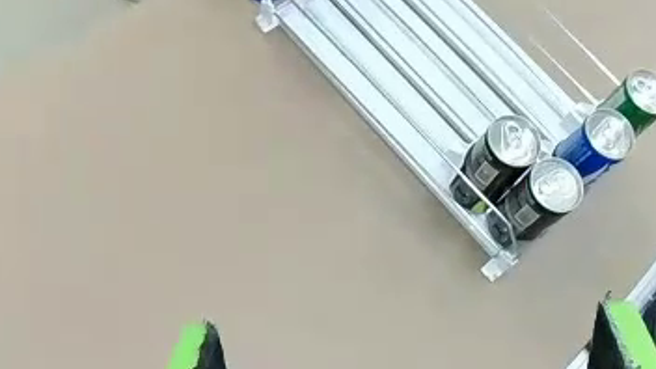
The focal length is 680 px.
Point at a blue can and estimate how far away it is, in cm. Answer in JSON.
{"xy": [601, 144], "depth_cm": 58.4}
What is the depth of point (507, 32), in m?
0.801
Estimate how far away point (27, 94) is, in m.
0.654
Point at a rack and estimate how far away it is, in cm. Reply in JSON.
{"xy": [384, 23], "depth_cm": 76.6}
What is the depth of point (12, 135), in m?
0.632
